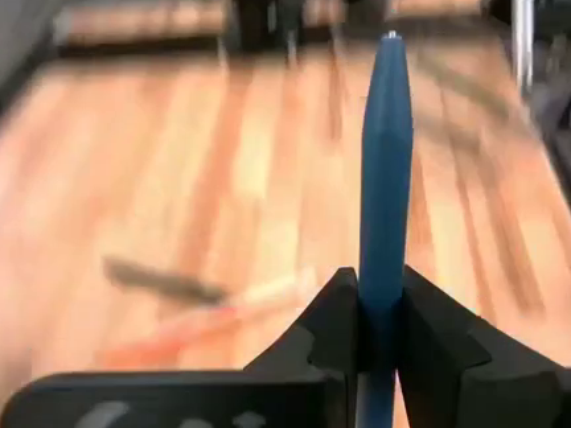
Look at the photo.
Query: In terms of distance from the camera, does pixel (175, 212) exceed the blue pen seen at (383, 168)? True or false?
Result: true
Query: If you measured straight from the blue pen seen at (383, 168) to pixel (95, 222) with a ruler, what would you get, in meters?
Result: roughly 0.483 meters
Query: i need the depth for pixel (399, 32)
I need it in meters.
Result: 0.633 meters, roughly.
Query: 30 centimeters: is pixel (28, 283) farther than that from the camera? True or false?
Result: true
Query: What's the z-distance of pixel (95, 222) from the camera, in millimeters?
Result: Looks like 503 millimeters.
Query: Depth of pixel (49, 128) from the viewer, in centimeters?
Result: The camera is 63.6 centimeters from pixel (49, 128).
